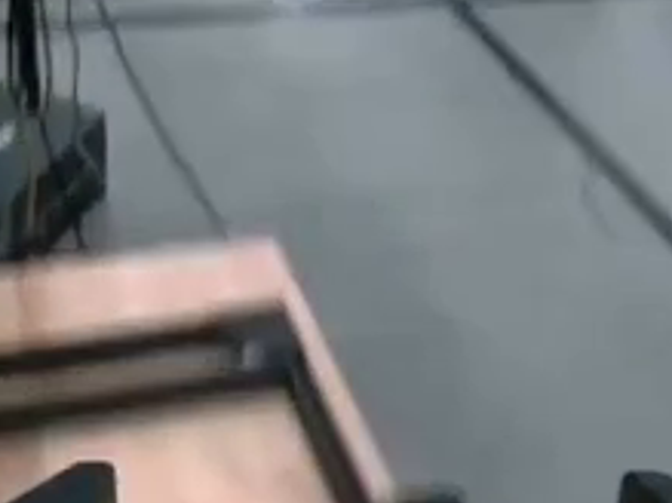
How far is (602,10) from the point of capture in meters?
3.592

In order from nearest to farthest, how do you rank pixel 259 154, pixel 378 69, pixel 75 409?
pixel 75 409, pixel 259 154, pixel 378 69

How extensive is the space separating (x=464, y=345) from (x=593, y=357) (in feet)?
0.910

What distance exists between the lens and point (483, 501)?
180.1 cm

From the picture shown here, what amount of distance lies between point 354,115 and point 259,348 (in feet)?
7.020

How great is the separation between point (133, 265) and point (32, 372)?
153 millimetres

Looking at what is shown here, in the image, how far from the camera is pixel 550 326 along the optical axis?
2.224 m

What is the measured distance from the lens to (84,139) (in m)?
2.283

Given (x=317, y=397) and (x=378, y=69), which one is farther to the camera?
(x=378, y=69)

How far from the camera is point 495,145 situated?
2.812 metres

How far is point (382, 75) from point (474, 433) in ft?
4.722

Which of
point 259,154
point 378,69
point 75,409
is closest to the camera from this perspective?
point 75,409

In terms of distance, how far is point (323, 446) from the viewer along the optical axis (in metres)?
0.702

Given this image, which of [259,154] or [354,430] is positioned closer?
[354,430]

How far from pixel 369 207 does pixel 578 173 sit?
24.44 inches

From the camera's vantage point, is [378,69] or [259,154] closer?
[259,154]

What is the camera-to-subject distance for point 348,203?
8.214 ft

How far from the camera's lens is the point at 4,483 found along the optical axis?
2.144 ft

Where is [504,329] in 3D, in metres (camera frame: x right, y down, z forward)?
(0.364, 0.174, 2.196)

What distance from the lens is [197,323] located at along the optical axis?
77.8cm

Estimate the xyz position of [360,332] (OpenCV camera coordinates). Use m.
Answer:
(0.049, 0.176, 2.130)

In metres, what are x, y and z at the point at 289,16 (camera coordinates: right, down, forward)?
(-0.156, -0.753, 3.304)

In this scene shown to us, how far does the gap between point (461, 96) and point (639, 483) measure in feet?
9.739
